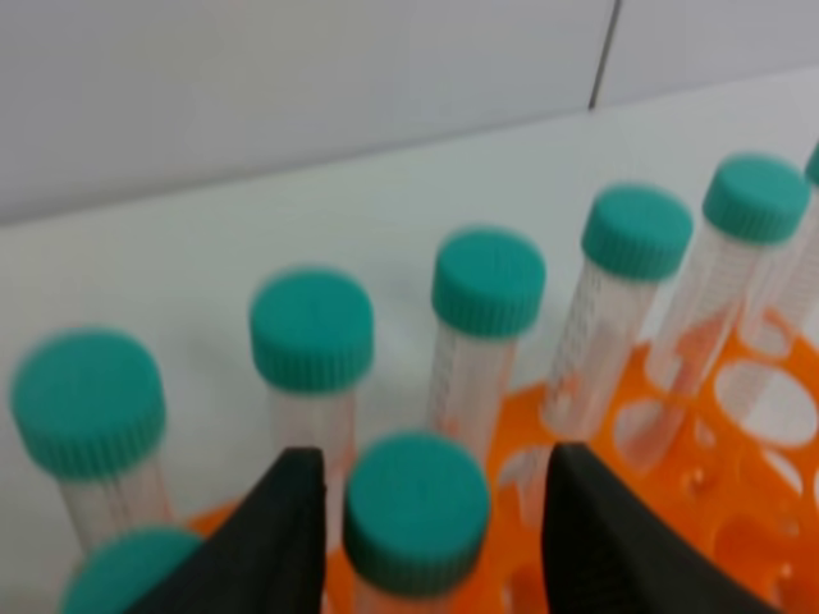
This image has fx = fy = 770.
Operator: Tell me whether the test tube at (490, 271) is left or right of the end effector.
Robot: right
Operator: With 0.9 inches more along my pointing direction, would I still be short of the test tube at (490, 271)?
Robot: yes
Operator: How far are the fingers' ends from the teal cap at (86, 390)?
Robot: ~2.3 inches
